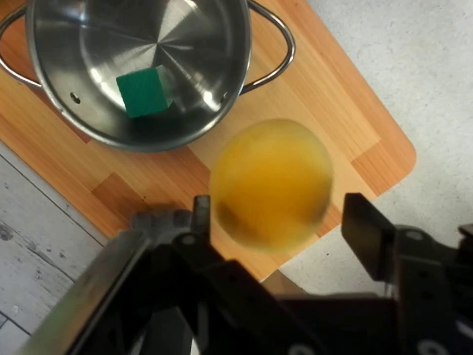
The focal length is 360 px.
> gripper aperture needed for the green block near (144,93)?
0.031 metres
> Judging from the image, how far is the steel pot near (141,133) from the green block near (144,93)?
0.028 metres
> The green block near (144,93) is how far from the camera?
0.254 metres
